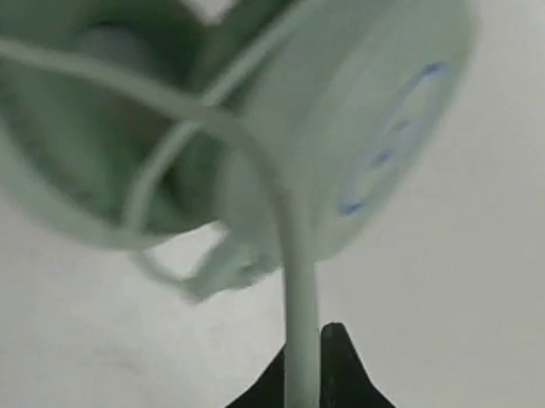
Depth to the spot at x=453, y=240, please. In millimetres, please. 546 millimetres from the camera.
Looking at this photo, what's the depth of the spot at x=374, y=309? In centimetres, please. 52.0 centimetres from the camera.
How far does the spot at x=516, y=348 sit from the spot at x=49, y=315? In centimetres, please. That's roughly 37.0 centimetres.
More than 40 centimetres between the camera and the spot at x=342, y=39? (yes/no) No
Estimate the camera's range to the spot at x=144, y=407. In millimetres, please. Looks like 464 millimetres.
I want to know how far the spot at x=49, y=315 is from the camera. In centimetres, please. That's 44.9 centimetres.
